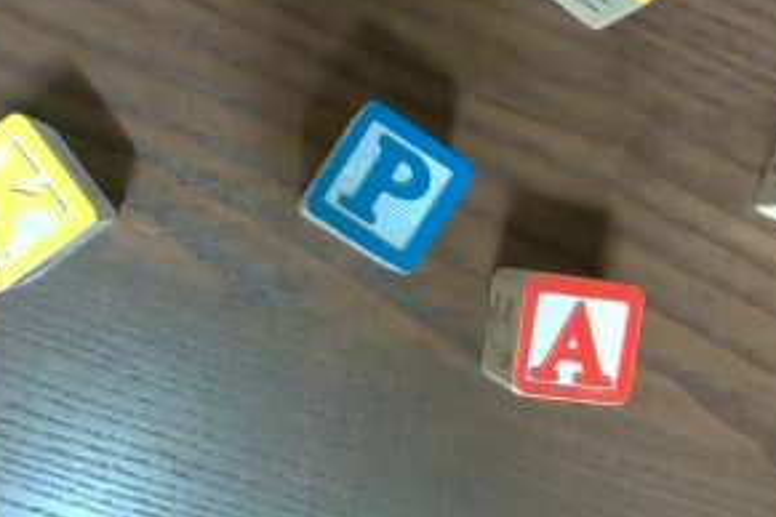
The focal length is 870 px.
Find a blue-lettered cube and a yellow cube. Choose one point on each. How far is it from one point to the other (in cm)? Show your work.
Blue-lettered cube: pixel (390, 185), depth ≈ 20.0 cm
Yellow cube: pixel (17, 206), depth ≈ 19.5 cm
Difference across the image ≈ 8.5 cm
Depth difference = 20.0 − 19.5 = 0.5 cm
Total distance = √(difference across the image² + depth difference²) = √(8.5² + 0.5²) = 8.5 cm
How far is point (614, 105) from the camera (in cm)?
23.2
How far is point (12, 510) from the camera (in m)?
0.233
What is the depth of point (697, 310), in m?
0.240
